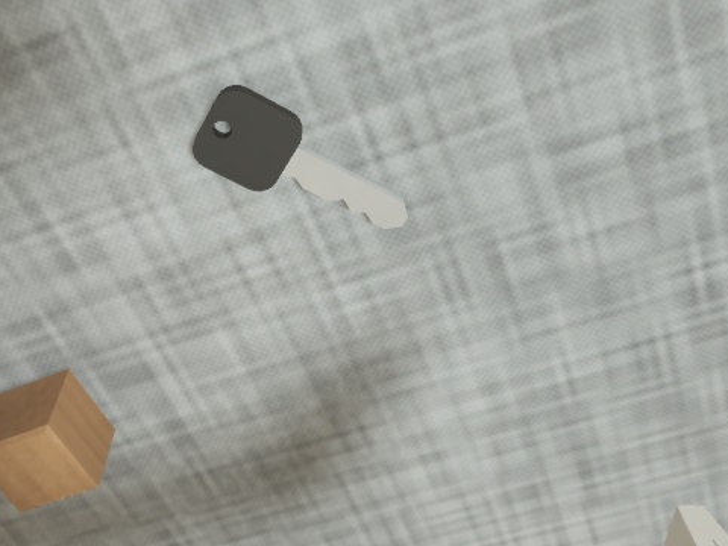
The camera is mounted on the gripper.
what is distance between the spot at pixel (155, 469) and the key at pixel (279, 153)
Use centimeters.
10.3
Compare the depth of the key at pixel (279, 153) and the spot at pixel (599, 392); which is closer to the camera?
key at pixel (279, 153)
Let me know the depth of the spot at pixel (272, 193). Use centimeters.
19.6
